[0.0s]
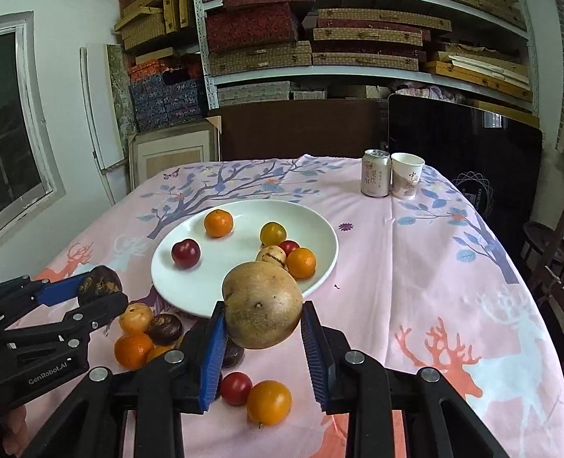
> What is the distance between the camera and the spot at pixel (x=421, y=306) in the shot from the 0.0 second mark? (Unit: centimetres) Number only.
26.4
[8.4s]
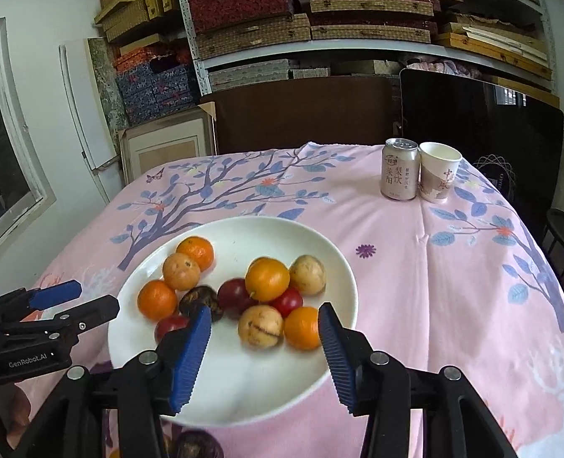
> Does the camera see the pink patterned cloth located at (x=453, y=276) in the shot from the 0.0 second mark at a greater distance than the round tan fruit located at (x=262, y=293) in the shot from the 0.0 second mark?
yes
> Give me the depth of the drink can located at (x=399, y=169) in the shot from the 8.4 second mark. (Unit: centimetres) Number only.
36.2
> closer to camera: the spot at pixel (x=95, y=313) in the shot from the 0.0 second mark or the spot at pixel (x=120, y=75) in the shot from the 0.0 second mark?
spot at pixel (x=95, y=313) in the shot from the 0.0 second mark
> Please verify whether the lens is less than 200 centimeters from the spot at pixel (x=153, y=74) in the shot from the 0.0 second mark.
yes
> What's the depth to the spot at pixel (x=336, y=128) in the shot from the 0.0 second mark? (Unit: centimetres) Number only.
119.4
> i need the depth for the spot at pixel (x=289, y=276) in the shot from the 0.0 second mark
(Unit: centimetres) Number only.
11.9
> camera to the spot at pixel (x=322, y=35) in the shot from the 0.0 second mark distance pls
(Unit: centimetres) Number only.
97.2
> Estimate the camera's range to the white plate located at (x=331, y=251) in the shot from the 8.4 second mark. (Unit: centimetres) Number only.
26.7
